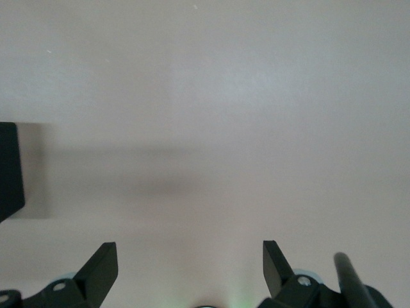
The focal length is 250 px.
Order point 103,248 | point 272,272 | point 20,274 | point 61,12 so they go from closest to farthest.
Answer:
1. point 272,272
2. point 103,248
3. point 61,12
4. point 20,274

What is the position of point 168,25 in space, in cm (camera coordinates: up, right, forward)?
(30.3, -8.9, 58.0)

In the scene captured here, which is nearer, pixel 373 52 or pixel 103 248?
pixel 103 248

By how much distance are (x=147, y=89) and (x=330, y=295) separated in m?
0.58

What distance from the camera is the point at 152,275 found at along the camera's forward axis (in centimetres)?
69.3

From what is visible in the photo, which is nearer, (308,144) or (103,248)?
(103,248)

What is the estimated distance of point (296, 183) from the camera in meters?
0.65

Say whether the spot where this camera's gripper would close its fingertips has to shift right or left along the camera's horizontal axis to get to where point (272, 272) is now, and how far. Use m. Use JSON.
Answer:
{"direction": "right", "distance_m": 0.046}

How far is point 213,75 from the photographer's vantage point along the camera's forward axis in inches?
23.60

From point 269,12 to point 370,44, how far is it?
0.834 feet

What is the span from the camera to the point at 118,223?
66.6 cm

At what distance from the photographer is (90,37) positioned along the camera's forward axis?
1.916 ft

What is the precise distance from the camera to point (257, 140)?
2.057ft

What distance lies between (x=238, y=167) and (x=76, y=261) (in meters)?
0.52

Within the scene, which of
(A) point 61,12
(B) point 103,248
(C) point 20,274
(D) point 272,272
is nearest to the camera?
(D) point 272,272

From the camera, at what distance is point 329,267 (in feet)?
2.26

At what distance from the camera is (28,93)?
0.61m

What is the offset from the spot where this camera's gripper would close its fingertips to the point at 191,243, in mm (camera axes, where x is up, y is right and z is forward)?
(-182, -31, 512)

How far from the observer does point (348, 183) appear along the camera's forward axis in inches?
25.44

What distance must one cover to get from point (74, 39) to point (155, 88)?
0.22m

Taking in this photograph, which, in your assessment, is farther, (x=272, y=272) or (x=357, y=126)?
(x=357, y=126)

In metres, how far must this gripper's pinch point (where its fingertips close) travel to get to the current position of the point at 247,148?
0.49

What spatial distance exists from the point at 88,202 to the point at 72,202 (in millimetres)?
45

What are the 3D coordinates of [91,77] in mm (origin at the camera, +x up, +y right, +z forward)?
(187, -281, 600)

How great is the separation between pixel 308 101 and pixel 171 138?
34.9 centimetres

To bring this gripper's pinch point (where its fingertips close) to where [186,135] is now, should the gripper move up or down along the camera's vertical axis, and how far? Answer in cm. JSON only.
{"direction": "up", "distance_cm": 10.8}

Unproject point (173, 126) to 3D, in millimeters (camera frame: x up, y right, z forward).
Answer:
(71, -82, 621)
